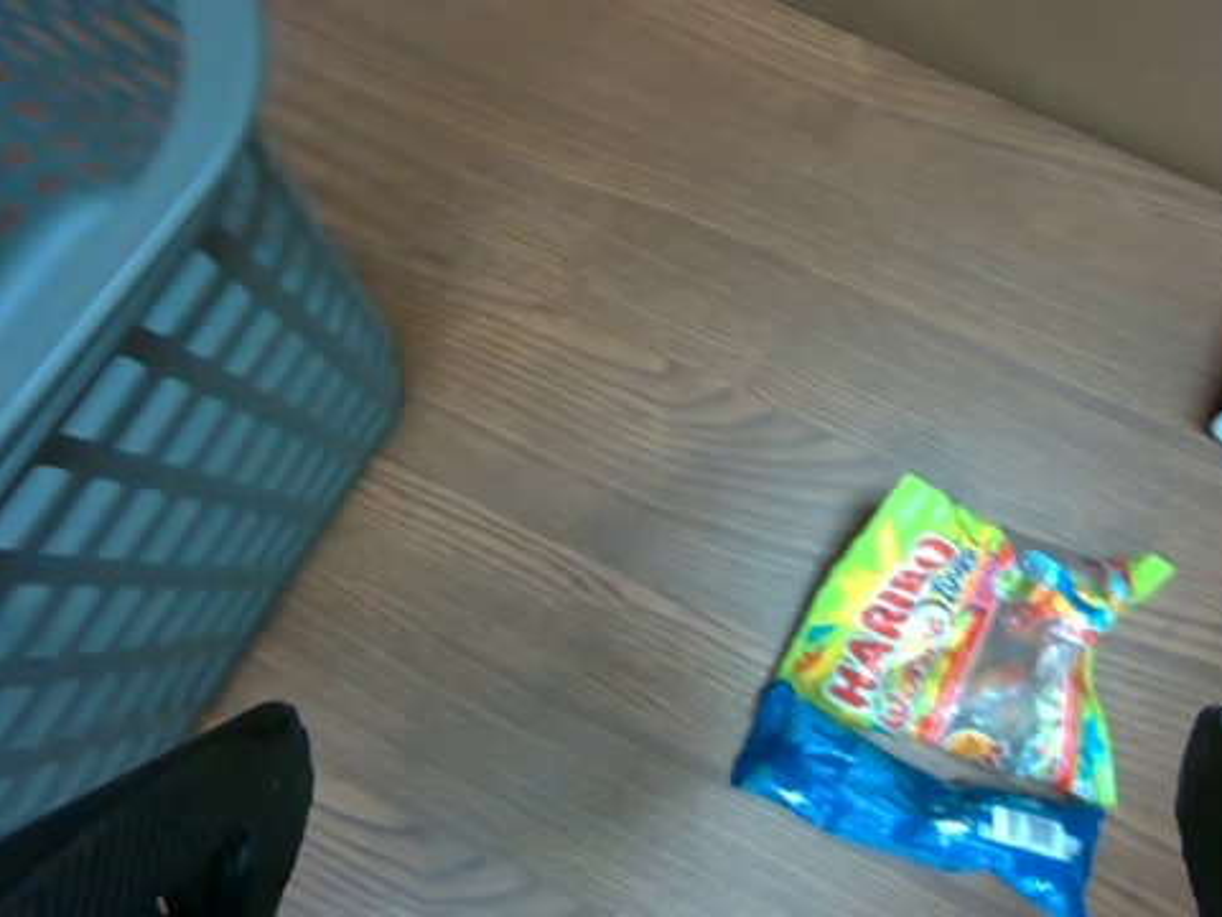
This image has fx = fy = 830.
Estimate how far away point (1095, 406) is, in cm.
48.9
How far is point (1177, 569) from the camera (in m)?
0.470
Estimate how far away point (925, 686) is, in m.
0.425
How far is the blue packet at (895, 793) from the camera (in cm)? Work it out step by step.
Physical size ≈ 17.9 cm
Edges: (752, 736), (1090, 871)
Size in pixels = √((1090 - 752)² + (871 - 736)²) = 364 px
Depth = focal length · physical size / size in pixels = 830 · 17.9 / 364 = 40.8 cm
